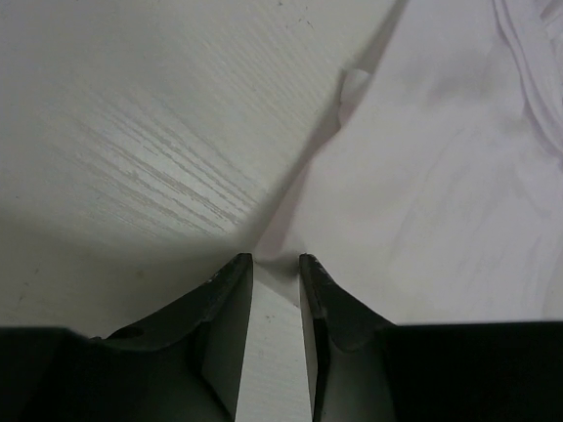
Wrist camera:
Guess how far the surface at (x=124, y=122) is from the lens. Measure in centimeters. about 11.9 cm
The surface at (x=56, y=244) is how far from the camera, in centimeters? about 11.2 cm
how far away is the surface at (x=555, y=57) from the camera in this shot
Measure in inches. about 12.9 in
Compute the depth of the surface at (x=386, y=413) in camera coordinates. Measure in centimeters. about 4.6 cm
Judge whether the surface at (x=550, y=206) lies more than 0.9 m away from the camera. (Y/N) N
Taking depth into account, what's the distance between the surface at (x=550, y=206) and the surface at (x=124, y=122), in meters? about 0.405 m
